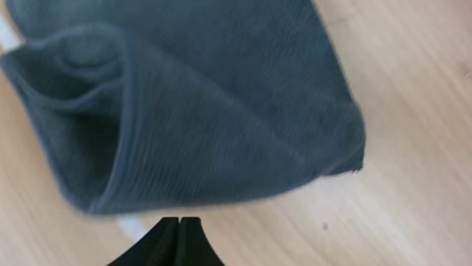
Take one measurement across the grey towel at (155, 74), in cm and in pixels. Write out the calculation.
True span ≈ 19.9 cm
Endpoints: (16, 88), (336, 58)
Span in the image = √((336 - 16)² + (88 - 58)²) = 321 px
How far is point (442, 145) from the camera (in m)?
0.207
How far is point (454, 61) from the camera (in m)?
0.208
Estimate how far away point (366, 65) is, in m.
0.211
